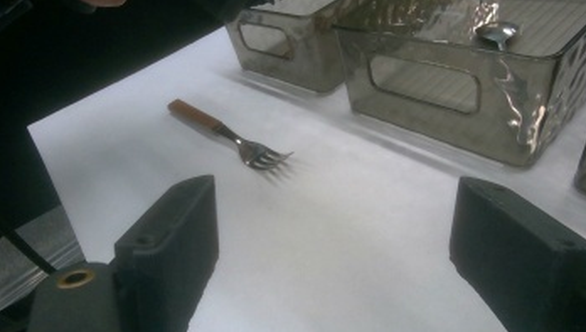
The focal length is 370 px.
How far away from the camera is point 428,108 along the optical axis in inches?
9.83

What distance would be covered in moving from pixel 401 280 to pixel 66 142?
0.396 meters

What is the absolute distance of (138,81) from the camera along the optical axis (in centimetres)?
49.4

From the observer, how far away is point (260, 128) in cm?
33.7

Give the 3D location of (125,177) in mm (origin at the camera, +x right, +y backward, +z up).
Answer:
(-152, -335, -11)

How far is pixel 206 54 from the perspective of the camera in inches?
20.00

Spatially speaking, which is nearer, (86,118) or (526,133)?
(526,133)

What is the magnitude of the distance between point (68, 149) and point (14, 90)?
0.887m

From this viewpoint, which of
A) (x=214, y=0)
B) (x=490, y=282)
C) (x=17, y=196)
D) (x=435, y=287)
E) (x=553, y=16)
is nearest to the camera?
(x=490, y=282)

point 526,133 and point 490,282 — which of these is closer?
point 490,282

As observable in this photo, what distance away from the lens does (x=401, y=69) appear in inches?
13.55

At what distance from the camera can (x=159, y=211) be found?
3.14 inches

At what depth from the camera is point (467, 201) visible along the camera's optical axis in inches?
3.65

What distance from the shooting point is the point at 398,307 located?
183 mm

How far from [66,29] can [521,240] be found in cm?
125.9

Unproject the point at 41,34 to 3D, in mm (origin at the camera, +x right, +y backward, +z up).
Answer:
(-698, -1028, 364)

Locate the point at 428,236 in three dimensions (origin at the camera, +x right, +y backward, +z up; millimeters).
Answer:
(78, -208, -41)

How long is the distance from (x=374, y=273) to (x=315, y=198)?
72mm

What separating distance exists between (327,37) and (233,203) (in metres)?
0.165

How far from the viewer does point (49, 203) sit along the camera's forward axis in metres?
1.288

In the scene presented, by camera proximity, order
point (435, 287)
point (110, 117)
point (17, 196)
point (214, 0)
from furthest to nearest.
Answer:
point (17, 196)
point (110, 117)
point (214, 0)
point (435, 287)

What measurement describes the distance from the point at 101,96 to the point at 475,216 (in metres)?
0.507

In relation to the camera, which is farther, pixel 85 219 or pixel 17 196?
pixel 17 196
